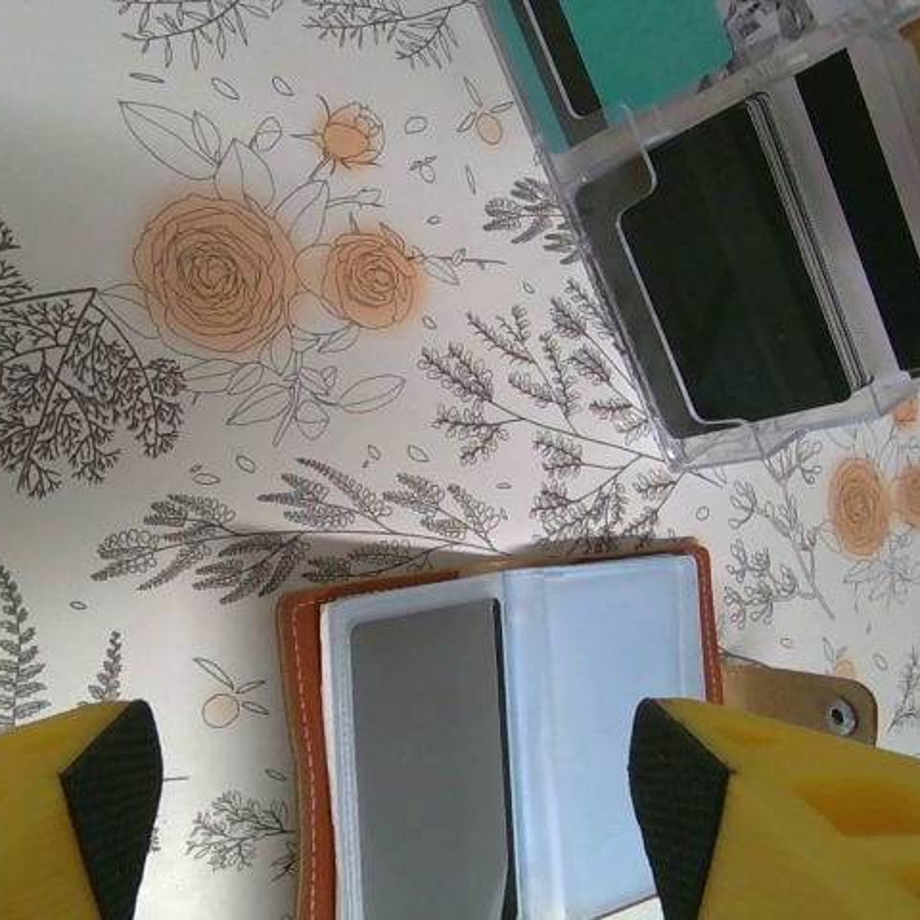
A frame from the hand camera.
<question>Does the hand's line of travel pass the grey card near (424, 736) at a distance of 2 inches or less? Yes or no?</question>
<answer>no</answer>
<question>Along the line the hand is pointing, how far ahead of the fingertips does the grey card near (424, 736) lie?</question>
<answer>approx. 2.5 inches</answer>
